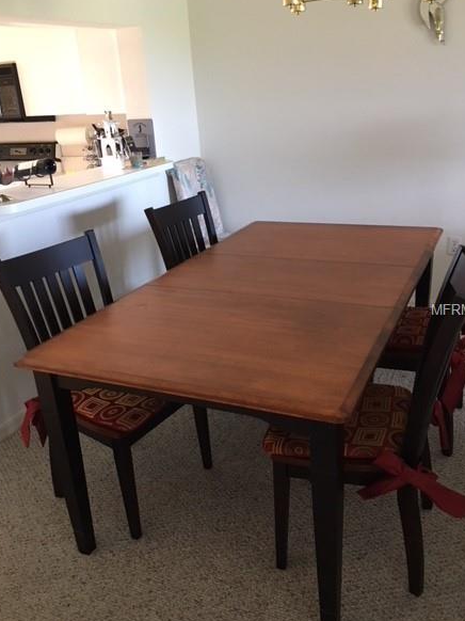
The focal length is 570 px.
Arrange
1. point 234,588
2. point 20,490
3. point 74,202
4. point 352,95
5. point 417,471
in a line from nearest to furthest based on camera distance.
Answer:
point 417,471 < point 234,588 < point 20,490 < point 74,202 < point 352,95

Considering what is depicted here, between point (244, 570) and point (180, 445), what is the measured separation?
73 cm

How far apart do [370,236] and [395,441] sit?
1165 mm

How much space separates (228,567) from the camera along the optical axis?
179cm

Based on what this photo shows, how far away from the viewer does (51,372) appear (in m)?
1.51

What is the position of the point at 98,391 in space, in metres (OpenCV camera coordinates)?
(-0.45, 0.27, 1.94)

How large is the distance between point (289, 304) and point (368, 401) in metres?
0.38

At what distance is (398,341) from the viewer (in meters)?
2.17

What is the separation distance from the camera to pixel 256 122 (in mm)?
3631

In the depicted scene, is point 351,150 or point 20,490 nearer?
point 20,490

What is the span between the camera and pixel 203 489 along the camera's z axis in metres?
2.15

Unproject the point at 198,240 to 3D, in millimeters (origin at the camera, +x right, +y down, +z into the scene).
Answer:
(-154, -321, 2629)

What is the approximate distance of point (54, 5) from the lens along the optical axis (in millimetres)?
2601

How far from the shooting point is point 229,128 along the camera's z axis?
3.72m

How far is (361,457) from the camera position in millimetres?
1480

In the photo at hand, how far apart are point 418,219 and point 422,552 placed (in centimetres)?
224

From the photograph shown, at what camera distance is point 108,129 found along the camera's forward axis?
3228mm

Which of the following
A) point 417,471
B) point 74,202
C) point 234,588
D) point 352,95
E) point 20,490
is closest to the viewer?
point 417,471

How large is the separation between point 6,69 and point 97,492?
280 cm

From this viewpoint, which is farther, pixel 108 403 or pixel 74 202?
pixel 74 202

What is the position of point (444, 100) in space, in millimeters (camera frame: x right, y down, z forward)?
(1160, -1148, 3120)

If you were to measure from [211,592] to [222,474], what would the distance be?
0.55 meters
